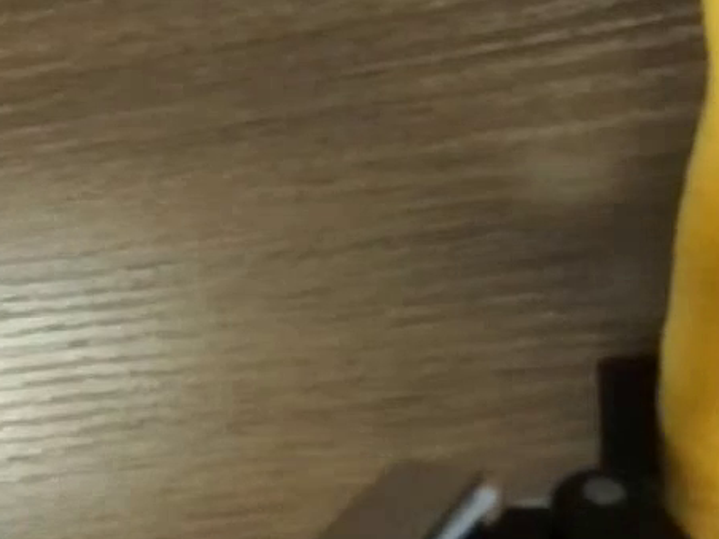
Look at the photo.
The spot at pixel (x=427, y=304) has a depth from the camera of 18.5cm.
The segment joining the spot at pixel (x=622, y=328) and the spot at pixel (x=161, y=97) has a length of 7.8cm.
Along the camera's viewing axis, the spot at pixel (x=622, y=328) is 17.5cm out.
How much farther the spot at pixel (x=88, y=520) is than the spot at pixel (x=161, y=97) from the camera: 3.0cm.
